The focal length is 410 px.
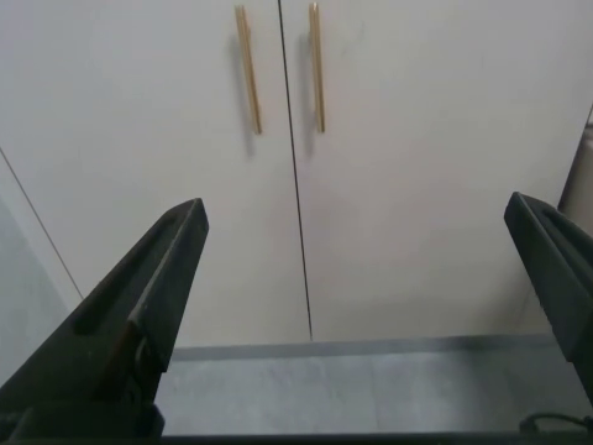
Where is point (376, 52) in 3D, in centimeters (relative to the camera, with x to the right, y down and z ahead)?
(8.5, -18.1, 42.8)

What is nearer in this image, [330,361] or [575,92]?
[575,92]

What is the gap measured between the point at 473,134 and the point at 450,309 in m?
0.313

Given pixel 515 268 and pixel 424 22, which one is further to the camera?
pixel 515 268

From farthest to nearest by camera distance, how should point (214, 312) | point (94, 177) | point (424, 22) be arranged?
point (214, 312), point (94, 177), point (424, 22)

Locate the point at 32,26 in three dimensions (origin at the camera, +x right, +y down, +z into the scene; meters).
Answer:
(-0.265, -0.197, 0.431)

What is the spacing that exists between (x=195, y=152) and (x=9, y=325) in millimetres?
343

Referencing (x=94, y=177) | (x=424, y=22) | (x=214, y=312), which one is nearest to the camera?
(x=424, y=22)

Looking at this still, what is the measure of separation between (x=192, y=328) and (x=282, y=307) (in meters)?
0.158

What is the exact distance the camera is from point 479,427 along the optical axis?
0.671m

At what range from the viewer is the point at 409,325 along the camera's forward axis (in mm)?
681

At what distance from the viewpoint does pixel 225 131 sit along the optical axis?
1.594ft

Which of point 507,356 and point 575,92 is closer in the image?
point 575,92

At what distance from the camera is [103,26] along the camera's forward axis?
0.426 metres

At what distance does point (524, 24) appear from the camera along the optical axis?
1.325 ft

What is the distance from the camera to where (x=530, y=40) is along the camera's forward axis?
412mm

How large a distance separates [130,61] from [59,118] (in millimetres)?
115

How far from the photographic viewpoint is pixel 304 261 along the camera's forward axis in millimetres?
601

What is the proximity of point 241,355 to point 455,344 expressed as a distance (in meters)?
0.407

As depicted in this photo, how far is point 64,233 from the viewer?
580 millimetres

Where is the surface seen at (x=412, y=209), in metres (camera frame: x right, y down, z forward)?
(0.157, -0.018, 0.542)

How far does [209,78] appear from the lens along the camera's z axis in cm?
45.1

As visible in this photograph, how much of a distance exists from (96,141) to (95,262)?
19.6 centimetres
